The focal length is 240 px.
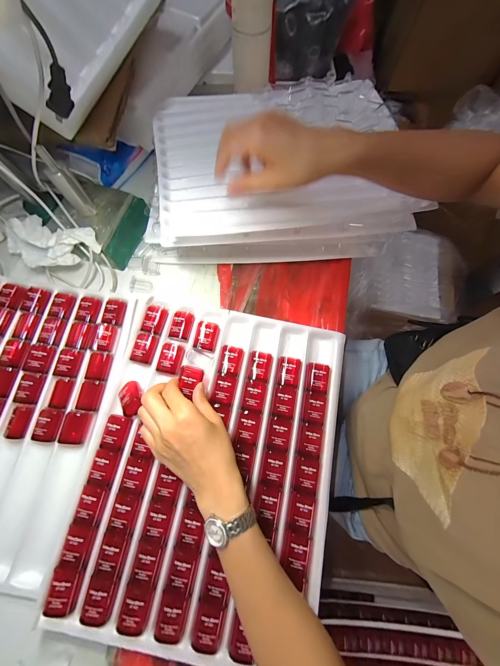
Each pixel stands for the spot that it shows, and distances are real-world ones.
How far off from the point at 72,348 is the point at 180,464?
0.847 ft

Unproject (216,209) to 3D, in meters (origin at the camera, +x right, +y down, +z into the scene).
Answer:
(-0.045, -0.165, 0.321)

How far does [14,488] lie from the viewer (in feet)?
1.216

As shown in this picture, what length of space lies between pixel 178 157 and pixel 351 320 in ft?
1.961

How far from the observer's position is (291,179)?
0.840 feet

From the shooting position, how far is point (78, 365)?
35.9cm

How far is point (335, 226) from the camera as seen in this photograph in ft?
1.151

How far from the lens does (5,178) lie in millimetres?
374

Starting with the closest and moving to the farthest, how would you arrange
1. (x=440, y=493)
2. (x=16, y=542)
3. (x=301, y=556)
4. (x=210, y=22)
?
(x=440, y=493) < (x=301, y=556) < (x=16, y=542) < (x=210, y=22)

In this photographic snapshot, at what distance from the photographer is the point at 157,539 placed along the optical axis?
0.898 feet

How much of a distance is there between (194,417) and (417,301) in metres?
0.834

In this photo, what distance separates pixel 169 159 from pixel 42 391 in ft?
1.286

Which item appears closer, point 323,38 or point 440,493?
point 440,493

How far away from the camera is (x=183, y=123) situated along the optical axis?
1.303ft

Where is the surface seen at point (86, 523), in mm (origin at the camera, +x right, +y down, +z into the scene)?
(-189, 221, 279)

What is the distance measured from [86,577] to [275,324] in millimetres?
376

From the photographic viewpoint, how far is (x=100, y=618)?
0.255 meters

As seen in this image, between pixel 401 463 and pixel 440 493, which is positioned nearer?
pixel 440 493

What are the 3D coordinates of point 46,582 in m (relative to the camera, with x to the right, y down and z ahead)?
(-0.248, 0.303, 0.292)

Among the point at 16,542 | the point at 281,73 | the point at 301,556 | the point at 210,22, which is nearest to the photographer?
the point at 301,556

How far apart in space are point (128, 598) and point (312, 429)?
27.1 cm

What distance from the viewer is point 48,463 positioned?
1.327 ft

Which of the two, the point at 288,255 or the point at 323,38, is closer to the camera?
the point at 288,255
